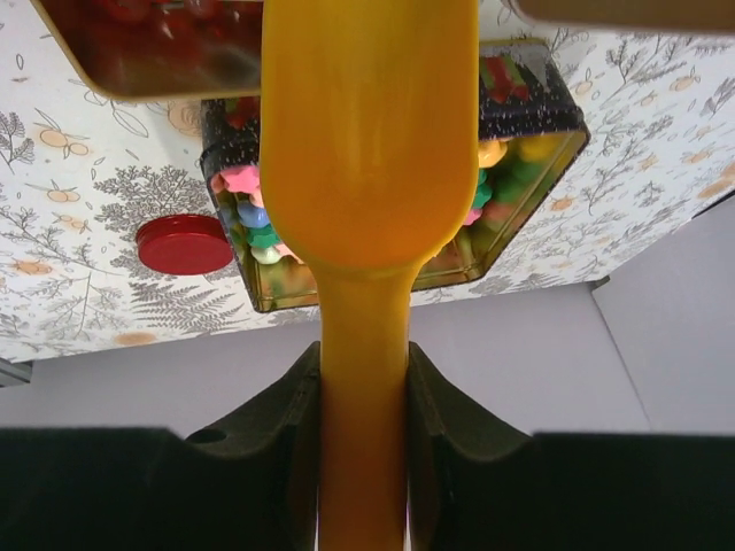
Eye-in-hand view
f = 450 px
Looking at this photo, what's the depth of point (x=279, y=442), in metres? 0.063 metres
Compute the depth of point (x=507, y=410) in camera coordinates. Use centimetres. 57.3 centimetres
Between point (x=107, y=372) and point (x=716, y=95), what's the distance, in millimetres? 615 millimetres
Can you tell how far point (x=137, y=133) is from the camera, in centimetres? 21.7 centimetres
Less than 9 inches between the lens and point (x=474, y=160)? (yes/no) yes
